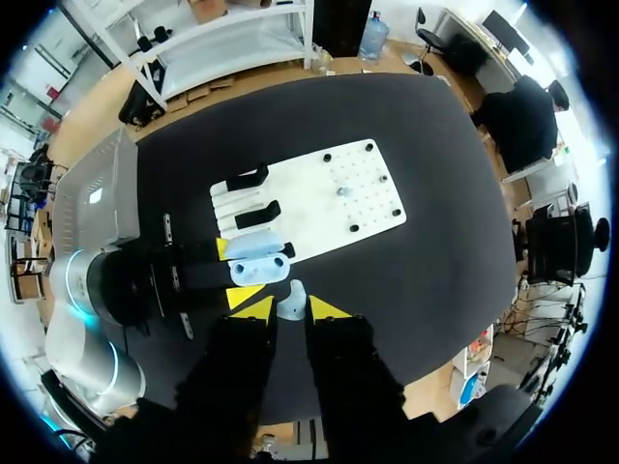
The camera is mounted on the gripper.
How far does the camera sit from the case at 259,270?
1. 1.237 metres
2. 0.319 metres
3. 0.628 metres
4. 0.162 metres
Answer: 4
Give the depth of the spot at pixel 265,222 relative to the camera.
1. 0.296 metres
2. 0.168 metres
Answer: 1
How far away does the spot at pixel 241,297 sit from the point where this was shot?
1. 0.240 metres
2. 0.171 metres
Answer: 2
How much distance lies between the case at 259,270 and the spot at pixel 200,259, point to point?
1. 0.106 metres
2. 0.059 metres
3. 0.032 metres
4. 0.018 metres
Answer: 2
Verify: the spot at pixel 200,259 has smaller depth from the camera than the spot at pixel 410,257.
1. No
2. Yes
Answer: 2
The spot at pixel 441,166 — depth?
1. 0.330 metres
2. 1.206 metres
3. 0.508 metres
4. 0.783 metres
Answer: 1
